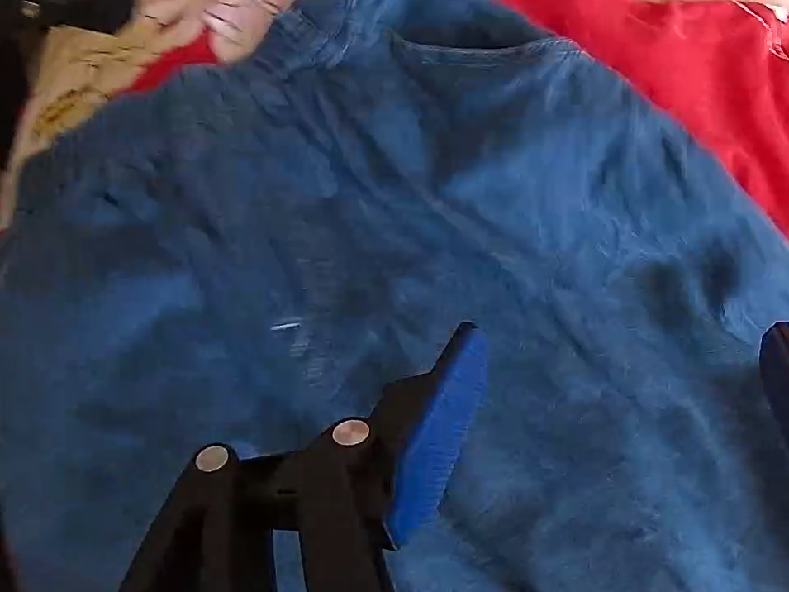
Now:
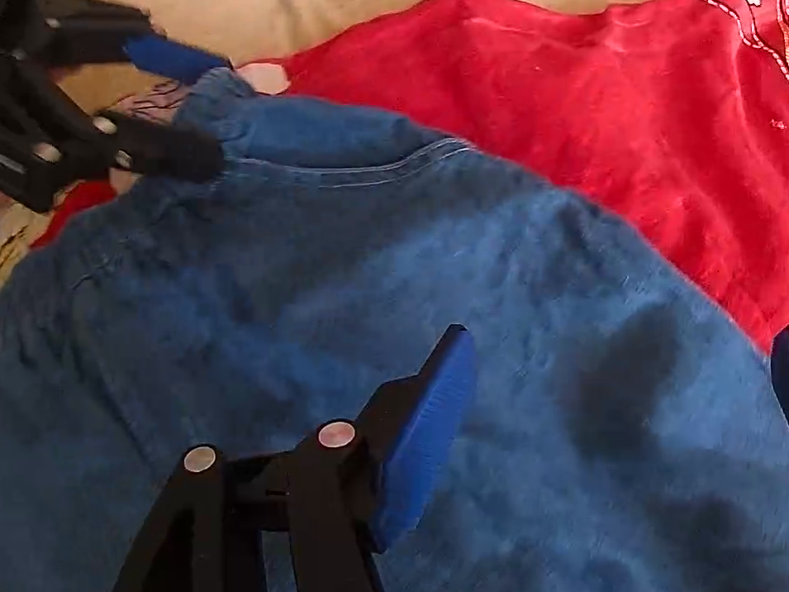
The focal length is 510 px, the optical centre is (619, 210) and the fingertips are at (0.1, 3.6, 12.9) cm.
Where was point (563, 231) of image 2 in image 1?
[663, 153]
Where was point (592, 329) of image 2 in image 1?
[674, 238]
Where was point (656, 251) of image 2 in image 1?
[733, 181]
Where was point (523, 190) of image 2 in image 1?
[630, 108]
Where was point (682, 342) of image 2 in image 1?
[740, 253]
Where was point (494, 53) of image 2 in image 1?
[592, 14]
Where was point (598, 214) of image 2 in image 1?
[693, 143]
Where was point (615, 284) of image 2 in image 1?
[692, 204]
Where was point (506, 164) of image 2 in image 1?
[617, 76]
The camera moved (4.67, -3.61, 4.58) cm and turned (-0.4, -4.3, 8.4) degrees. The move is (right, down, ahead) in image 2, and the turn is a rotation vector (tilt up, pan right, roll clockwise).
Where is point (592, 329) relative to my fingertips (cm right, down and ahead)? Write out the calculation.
In image 1: (674, 238)
Lens distortion: small
With the camera's turn undone = (674, 238) rotated by (0.4, 4.3, -8.4) degrees = (716, 223)
Shift in x = 716 - 592 = 124 px
Pixels from centre = 716 - 619 = 97 px
Depth = (focal length * move right - pixels from centre * move ahead) / shift = (510 * 4.67 - 97 * 4.58) / 124 = (2381.7 - 444.26) / 124 = 1937.44 / 124 = 15.6 cm
Right of the camera = (x - centre x) * depth / focal length = (592 - 619) * 15.6 / 510 = -0.8 cm
Down from the camera = (y - centre y) * depth / focal length = (329 - 210) * 15.6 / 510 = 3.6 cm
Offset = (right, down, depth) - fingertips = (-0.8, 3.6, 15.6) - (0.1, 3.6, 12.9) = (-0.9, 0.0, 2.7) cm
Between the fingers? no
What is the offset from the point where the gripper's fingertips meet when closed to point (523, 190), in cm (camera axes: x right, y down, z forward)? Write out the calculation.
In image 1: (630, 108)
Lens distortion: small
With the camera's turn undone = (630, 108) rotated by (0.4, 4.3, -8.4) degrees = (653, 101)
Shift in x = 653 - 523 = 130 px
Pixels from centre = 653 - 619 = 34 px
Depth = (focal length * move right - pixels from centre * move ahead) / shift = (510 * 4.67 - 34 * 4.58) / 130 = (2381.7 - 155.72) / 130 = 2225.98 / 130 = 17.1 cm
Right of the camera = (x - centre x) * depth / focal length = (523 - 619) * 17.1 / 510 = -3.2 cm
Down from the camera = (y - centre y) * depth / focal length = (190 - 210) * 17.1 / 510 = -0.7 cm
Offset = (right, down, depth) - fingertips = (-3.2, -0.7, 17.1) - (0.1, 3.6, 12.9) = (-3.3, -4.3, 4.2) cm
Between the fingers? no
